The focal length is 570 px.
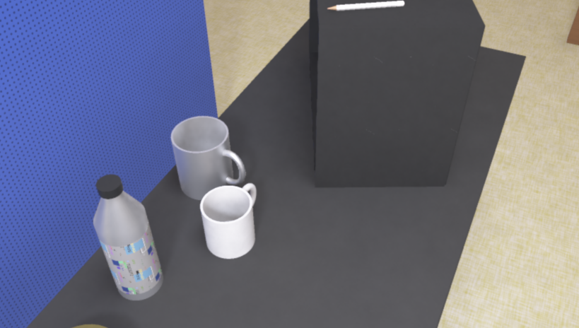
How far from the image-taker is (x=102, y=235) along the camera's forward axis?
0.71m

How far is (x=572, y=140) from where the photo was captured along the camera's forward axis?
1.96m

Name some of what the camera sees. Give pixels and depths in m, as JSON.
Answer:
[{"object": "pencil", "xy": [367, 6], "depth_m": 0.791}, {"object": "mug", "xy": [227, 210], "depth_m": 0.888}, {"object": "bottle", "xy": [126, 240], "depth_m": 0.718}]

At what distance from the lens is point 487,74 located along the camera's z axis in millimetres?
1200

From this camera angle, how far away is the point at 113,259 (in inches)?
29.27

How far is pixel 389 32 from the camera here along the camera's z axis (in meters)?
0.76

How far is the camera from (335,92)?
827 millimetres

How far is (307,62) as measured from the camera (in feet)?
4.07

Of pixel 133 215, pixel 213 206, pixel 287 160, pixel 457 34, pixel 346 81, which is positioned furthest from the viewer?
pixel 287 160

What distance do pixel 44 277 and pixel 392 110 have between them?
91.5 centimetres

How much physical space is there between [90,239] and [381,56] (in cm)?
95.3

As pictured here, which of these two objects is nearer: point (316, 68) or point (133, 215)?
point (133, 215)

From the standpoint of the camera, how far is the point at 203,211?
81.8 centimetres

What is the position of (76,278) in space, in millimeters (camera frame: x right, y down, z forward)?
(-311, 167, 833)

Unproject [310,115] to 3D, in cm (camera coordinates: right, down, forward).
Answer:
(4.0, -9.4, 110.6)

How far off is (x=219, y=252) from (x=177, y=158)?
0.17 metres

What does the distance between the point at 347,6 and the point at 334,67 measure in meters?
0.09

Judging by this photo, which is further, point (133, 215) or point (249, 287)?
point (249, 287)
